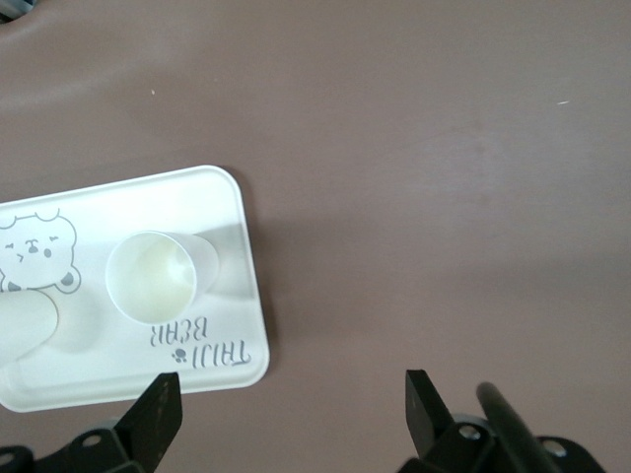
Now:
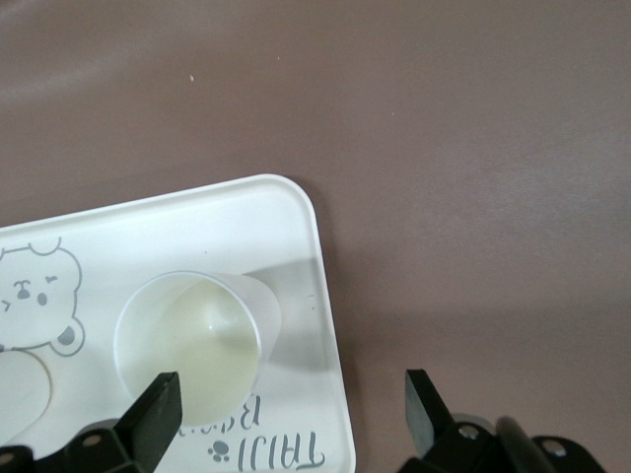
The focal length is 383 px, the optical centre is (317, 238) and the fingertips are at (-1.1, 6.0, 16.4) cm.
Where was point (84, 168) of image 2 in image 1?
[74, 158]
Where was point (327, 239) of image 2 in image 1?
[250, 210]
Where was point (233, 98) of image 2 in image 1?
[183, 108]
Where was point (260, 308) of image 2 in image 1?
[201, 256]
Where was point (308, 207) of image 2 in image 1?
[235, 188]
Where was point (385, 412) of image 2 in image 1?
[291, 328]
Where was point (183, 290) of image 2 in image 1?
[150, 244]
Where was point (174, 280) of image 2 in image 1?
[143, 237]
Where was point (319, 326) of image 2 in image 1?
[245, 270]
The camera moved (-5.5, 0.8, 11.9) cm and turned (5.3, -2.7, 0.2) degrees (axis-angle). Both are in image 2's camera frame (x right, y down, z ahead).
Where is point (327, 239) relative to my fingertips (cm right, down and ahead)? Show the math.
Same point in image 1: (250, 210)
Lens distortion: small
Corrected for the turn = (250, 210) rotated by (-5.3, 2.7, -0.2) degrees = (269, 246)
Shift in x = 269 - 327 = -58 px
Pixels from centre = 269 - 317 = -48 px
Depth = (focal length × move right - pixels from centre × move ahead) / shift = (383 × (-5.5) - (-48) × 11.9) / (-58) = (-2106.5 - (-571.2)) / (-58) = -1535.3 / (-58) = 26.5 cm
Right of the camera = (x - centre x) × depth / focal length = (327 - 317) × 26.5 / 383 = 0.7 cm
Down from the camera = (y - centre y) × depth / focal length = (239 - 238) × 26.5 / 383 = 0.1 cm
From the fingertips = (right, down, depth) - fingertips = (0.7, 0.1, 26.5) - (-1.1, 6.0, 16.4) = (1.8, -5.9, 10.1) cm
Would the fingertips close on that exact spot? no
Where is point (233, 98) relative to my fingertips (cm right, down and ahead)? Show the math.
Same point in image 1: (183, 108)
Lens distortion: small
Corrected for the turn = (183, 108) rotated by (-5.3, 2.7, -0.2) degrees = (206, 148)
Shift in y = 148 - 98 = 50 px
Pixels from centre = 148 - 238 = -90 px
Depth = (focal length × move down - pixels from centre × move ahead) / shift = (383 × 0.8 - (-90) × 11.9) / 50 = (306.4 - (-1071)) / 50 = 1377.4 / 50 = 27.5 cm
Right of the camera ≈ -6.2 cm
Down from the camera ≈ -10.2 cm
From the fingertips = (right, down, depth) - fingertips = (-6.2, -10.2, 27.5) - (-1.1, 6.0, 16.4) = (-5.1, -16.2, 11.1) cm
Would the fingertips close on that exact spot? no
